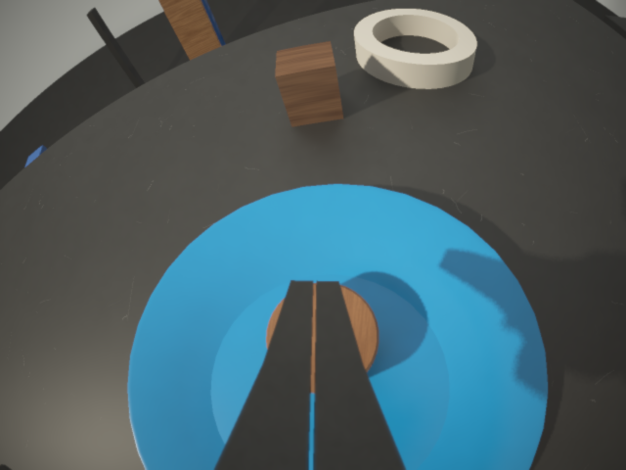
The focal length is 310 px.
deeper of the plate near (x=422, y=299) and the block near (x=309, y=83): The block.
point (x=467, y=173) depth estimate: 17.8 centimeters.
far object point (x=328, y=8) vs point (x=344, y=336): Point (x=328, y=8).
